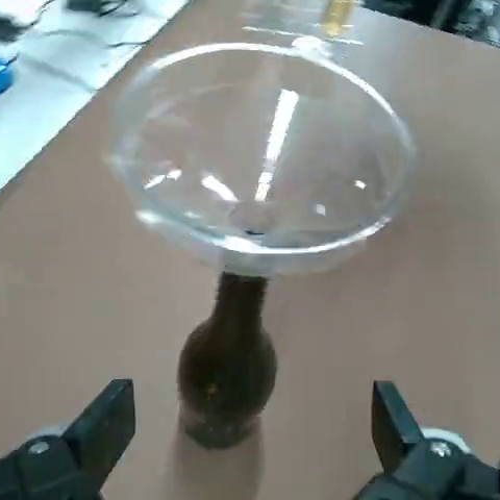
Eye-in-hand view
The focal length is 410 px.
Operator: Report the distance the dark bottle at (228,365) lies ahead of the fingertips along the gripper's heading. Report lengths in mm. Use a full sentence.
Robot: Projected onto the approach axis, the distance from the fingertips to the dark bottle at (228,365) comes to 128 mm.
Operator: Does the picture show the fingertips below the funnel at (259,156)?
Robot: Yes.
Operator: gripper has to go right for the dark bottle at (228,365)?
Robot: No
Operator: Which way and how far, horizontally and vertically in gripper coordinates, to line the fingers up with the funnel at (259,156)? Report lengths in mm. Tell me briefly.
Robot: You'd move 1 mm left and 94 mm up.
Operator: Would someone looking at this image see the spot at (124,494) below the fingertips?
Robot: Yes.
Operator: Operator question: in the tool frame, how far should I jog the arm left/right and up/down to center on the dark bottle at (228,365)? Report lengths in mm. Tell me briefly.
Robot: Go 28 mm left and 44 mm down.
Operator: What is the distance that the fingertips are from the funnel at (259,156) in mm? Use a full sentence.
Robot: The distance separating the funnel at (259,156) from the fingertips is 111 mm.
